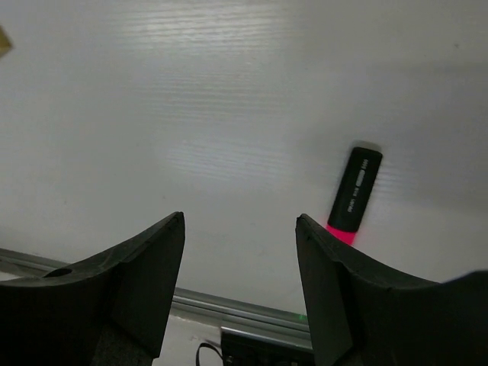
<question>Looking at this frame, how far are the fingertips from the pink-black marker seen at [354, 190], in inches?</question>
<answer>Approx. 5.1 in</answer>
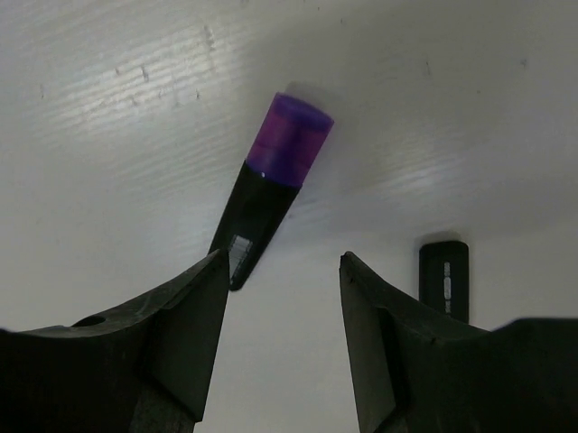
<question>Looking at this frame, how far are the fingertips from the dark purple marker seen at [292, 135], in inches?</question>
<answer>Approx. 2.0 in</answer>
